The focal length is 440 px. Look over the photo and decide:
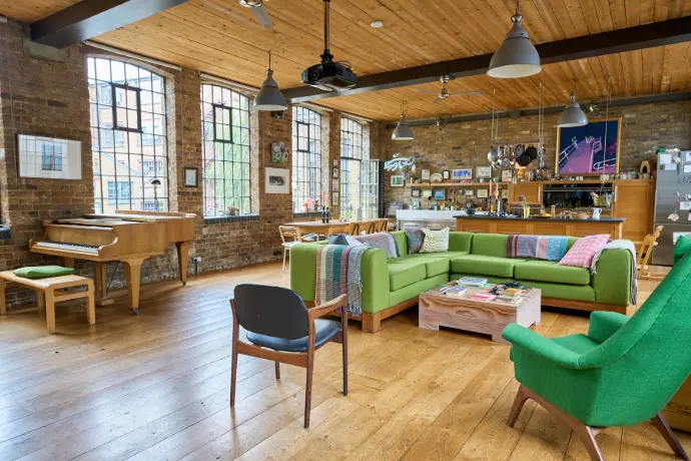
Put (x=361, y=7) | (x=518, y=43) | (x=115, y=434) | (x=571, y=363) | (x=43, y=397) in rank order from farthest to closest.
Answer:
(x=361, y=7) → (x=518, y=43) → (x=43, y=397) → (x=115, y=434) → (x=571, y=363)

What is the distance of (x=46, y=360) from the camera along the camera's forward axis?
3.54 meters

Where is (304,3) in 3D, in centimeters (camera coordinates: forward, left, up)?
(464, 43, 238)

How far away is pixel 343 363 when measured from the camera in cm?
285

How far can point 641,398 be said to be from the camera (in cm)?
202

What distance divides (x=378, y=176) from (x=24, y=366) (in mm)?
9857

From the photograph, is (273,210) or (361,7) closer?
(361,7)

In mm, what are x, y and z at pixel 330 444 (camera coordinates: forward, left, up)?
(2361, 77, -1140)

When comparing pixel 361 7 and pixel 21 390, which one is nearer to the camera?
pixel 21 390

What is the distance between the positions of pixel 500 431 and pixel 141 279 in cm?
565

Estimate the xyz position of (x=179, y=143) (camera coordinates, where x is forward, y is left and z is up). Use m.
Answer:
(7.08, 2.65, 1.38)

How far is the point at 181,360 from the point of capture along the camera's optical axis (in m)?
3.58

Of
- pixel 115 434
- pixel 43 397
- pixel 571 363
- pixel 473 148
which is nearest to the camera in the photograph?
pixel 571 363

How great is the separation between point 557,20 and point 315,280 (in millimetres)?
4023

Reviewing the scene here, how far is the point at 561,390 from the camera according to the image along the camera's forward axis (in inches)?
85.0

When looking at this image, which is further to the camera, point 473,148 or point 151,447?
point 473,148

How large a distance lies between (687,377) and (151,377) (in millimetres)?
3323

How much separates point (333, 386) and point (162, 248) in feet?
10.4

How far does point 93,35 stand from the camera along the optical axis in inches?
198

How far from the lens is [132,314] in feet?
16.1

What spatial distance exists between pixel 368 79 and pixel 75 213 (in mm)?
4851

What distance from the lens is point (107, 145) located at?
21.2 feet

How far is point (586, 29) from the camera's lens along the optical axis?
210 inches
